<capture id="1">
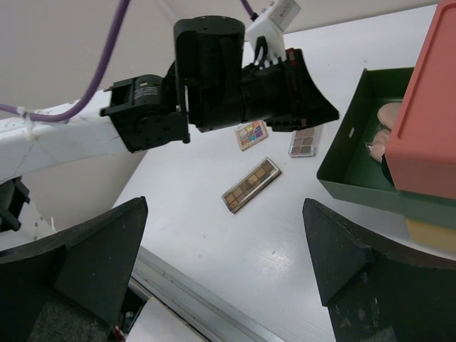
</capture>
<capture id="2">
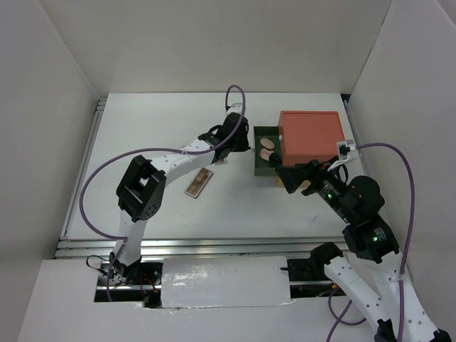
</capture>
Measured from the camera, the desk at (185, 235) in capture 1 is 60.8 centimeters away.
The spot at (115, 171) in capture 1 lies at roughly 88.2 centimeters from the camera.
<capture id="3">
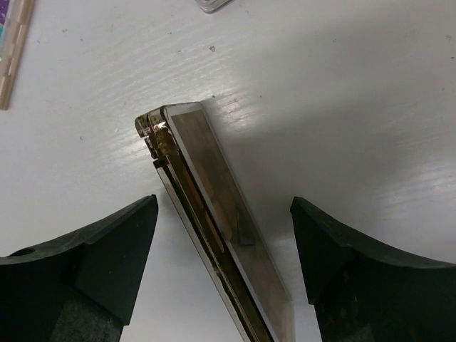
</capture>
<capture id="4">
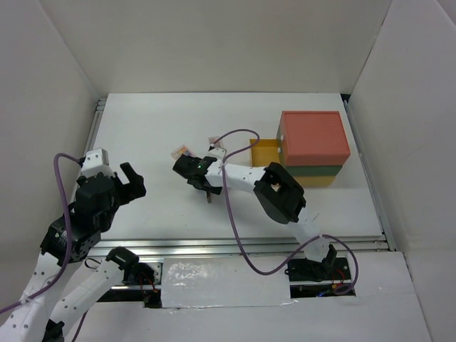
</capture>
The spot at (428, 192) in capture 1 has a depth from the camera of 24.6 centimeters.
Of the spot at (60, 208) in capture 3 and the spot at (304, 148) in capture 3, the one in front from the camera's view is the spot at (304, 148) in capture 3.
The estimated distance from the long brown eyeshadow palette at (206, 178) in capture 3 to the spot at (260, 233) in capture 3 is 6.2 centimeters.
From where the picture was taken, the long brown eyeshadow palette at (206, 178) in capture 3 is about 11.1 centimeters away.
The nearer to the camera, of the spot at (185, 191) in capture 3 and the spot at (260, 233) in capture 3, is the spot at (185, 191) in capture 3.
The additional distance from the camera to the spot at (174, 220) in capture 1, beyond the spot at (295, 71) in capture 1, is 33.7 centimeters.
